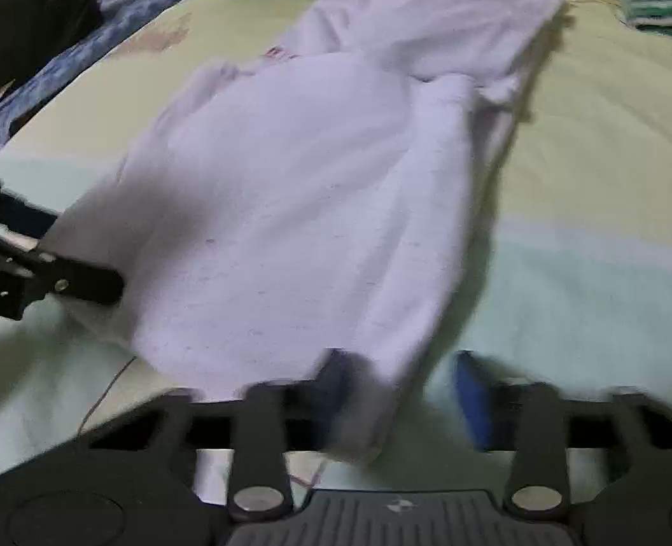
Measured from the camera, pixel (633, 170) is 20 centimetres away.
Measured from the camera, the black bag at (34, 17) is 57 centimetres away.
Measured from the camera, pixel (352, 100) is 26 centimetres away.
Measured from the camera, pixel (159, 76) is 39 centimetres away.
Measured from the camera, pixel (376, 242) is 20 centimetres away.
